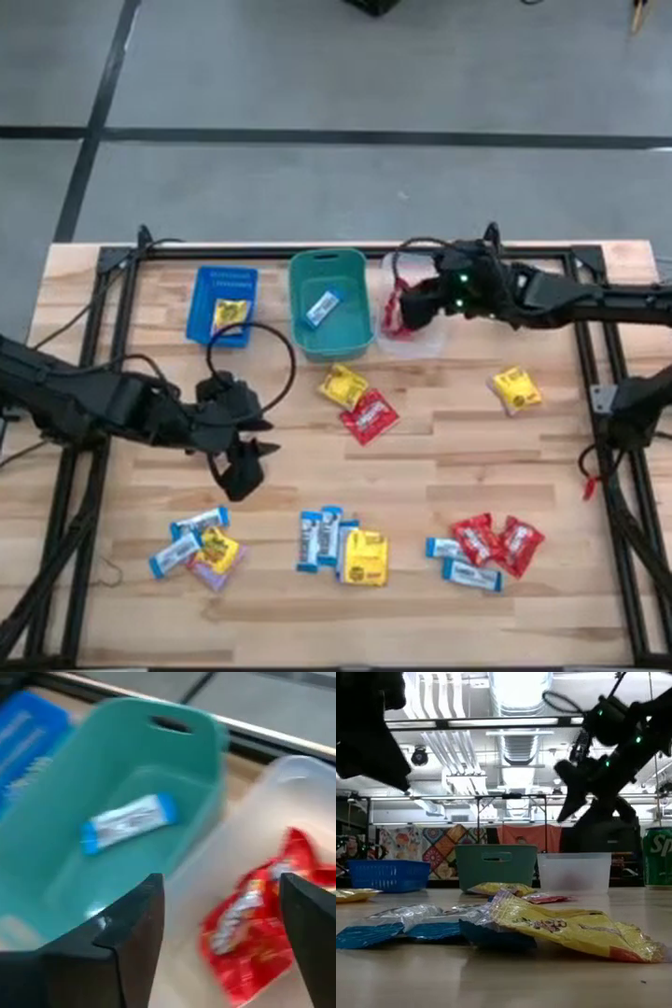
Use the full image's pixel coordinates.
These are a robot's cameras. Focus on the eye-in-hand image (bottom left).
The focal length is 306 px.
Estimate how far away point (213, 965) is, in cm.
20.9
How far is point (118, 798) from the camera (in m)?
0.312
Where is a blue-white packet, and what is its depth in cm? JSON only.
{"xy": [131, 821], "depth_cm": 28.0}
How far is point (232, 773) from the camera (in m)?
0.293
